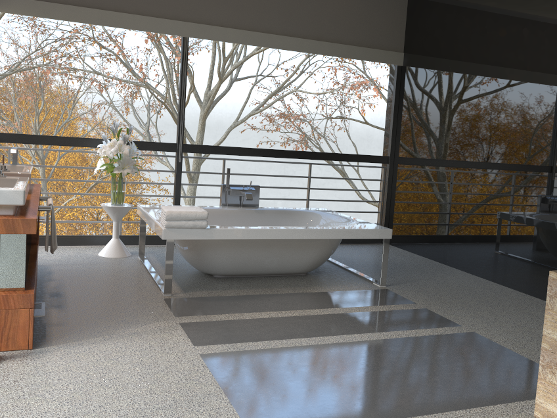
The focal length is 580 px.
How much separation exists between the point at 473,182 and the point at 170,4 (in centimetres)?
354

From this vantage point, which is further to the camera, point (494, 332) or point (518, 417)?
point (494, 332)

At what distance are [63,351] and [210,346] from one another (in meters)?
0.79

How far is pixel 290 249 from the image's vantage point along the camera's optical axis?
4925mm

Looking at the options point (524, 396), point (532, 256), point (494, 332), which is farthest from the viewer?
point (532, 256)

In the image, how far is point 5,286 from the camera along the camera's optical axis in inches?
124

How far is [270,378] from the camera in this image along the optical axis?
2984 mm

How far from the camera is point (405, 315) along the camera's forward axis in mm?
4239

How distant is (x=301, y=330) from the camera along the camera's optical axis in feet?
12.3

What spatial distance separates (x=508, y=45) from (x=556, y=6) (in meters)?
0.58

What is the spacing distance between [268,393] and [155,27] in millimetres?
4229

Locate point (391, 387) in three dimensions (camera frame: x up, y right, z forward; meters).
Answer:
(-0.90, 0.57, 2.97)

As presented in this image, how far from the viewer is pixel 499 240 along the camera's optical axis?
17.7 feet

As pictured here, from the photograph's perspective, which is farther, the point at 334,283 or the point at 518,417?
the point at 334,283

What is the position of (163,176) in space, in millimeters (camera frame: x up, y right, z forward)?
(424, -1495, 7588)

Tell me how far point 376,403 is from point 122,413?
1.15 meters

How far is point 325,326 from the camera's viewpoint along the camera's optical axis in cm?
387

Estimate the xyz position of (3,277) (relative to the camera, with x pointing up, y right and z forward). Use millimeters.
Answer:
(-361, -1452, 3130)

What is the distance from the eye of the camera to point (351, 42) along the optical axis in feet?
21.8

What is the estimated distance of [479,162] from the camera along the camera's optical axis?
5663 millimetres

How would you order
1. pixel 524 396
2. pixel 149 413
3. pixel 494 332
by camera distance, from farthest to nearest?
pixel 494 332 > pixel 524 396 > pixel 149 413

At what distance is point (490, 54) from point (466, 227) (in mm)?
1712
